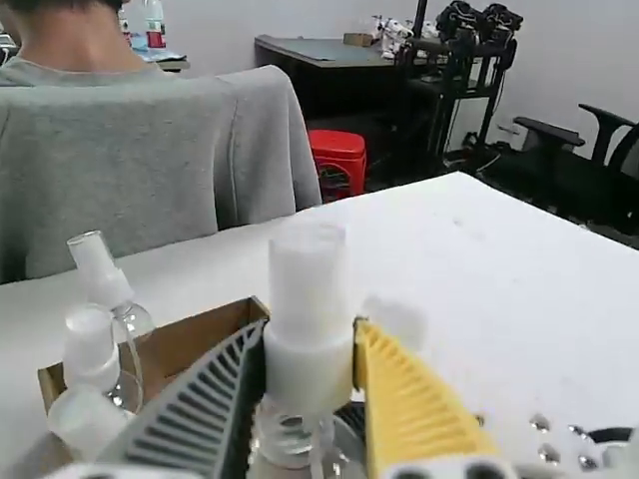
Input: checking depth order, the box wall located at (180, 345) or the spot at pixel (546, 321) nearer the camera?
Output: box wall located at (180, 345)
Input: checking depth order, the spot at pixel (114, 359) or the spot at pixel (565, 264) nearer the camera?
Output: spot at pixel (114, 359)
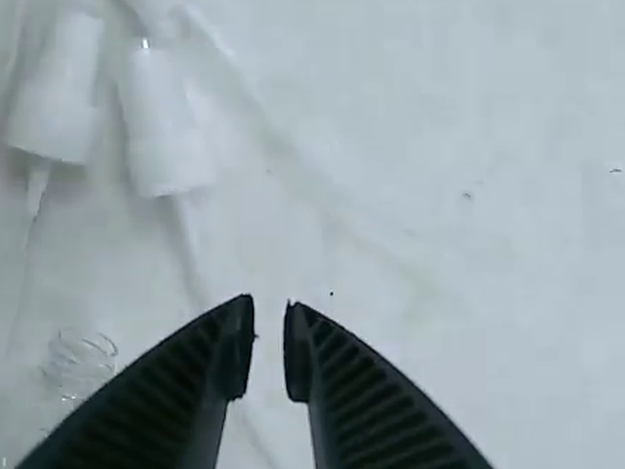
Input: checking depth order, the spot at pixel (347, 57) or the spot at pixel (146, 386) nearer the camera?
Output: spot at pixel (146, 386)
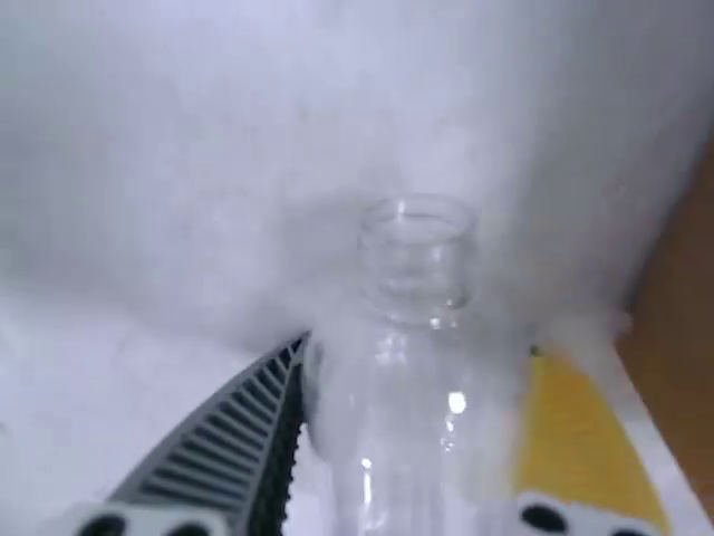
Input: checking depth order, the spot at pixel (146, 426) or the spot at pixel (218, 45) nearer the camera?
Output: spot at pixel (218, 45)
